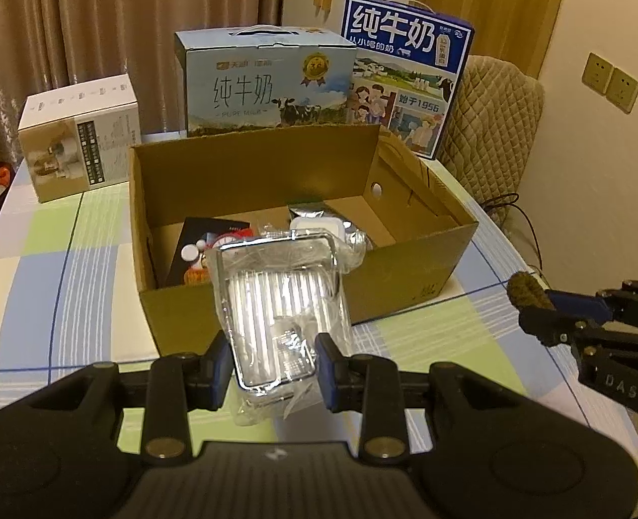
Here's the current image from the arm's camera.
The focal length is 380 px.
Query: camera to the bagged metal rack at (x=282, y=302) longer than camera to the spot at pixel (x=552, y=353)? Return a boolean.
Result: False
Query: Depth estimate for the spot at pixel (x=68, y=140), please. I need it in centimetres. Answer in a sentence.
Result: The distance from the camera to the spot at pixel (x=68, y=140) is 41.2 cm.
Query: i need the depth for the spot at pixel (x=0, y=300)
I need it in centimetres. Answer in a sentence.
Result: The spot at pixel (x=0, y=300) sits 33.1 cm from the camera.
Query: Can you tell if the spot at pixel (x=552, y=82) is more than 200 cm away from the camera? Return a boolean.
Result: False
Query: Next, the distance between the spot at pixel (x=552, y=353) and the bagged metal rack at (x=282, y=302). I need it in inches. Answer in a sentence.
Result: The vector from the spot at pixel (x=552, y=353) to the bagged metal rack at (x=282, y=302) has a length of 17.0 in.
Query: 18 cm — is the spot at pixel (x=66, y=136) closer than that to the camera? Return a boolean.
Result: False
